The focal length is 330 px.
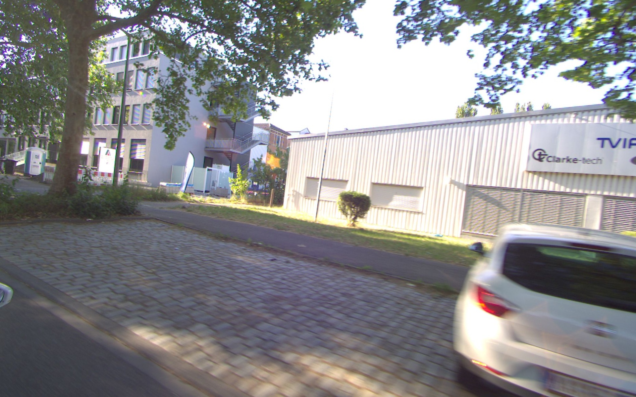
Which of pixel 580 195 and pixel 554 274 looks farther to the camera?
pixel 580 195

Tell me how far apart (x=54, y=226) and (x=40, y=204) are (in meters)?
1.15

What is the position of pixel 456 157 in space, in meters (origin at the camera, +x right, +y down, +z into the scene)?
(6.93, -2.43, 16.46)

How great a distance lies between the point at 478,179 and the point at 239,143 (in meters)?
24.6

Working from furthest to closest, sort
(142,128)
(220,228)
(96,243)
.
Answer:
1. (142,128)
2. (220,228)
3. (96,243)

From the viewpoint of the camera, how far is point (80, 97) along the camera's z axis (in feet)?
29.5

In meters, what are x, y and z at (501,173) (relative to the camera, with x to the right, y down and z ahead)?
(8.61, -1.52, 15.43)

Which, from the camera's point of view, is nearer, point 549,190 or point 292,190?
point 549,190

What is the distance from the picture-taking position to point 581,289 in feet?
7.04

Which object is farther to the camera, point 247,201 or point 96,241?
point 247,201

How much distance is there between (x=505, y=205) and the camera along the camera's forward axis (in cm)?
1532

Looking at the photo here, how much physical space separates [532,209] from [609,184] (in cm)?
280

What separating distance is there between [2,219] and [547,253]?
10392 mm

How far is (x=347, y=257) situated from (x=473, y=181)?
11.1 metres

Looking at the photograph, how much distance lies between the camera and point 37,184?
66.1 feet

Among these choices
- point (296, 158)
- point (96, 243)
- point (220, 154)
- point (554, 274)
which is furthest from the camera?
point (220, 154)

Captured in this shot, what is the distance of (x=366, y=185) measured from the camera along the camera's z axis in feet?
62.3

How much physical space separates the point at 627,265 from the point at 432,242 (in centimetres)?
975

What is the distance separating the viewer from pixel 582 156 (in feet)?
45.4

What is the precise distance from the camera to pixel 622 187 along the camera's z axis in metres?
13.2

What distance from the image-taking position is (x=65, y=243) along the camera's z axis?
6.37m

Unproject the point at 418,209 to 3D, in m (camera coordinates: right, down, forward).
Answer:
(5.28, 0.09, 17.43)

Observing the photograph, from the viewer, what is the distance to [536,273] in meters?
2.31
